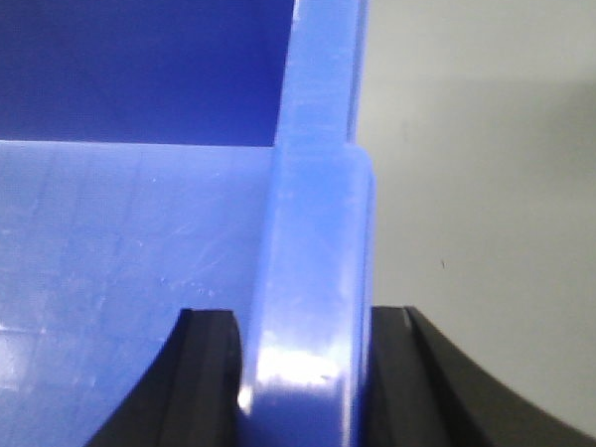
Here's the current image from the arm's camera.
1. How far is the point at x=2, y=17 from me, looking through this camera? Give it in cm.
22.1 centimetres
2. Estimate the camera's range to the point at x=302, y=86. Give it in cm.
11.5 centimetres
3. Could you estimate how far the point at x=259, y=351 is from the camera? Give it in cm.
9.0 centimetres
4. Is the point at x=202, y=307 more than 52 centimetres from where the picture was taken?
nope
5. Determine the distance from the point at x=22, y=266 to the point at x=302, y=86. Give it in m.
0.250 metres
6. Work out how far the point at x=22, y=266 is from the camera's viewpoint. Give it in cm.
29.3 centimetres
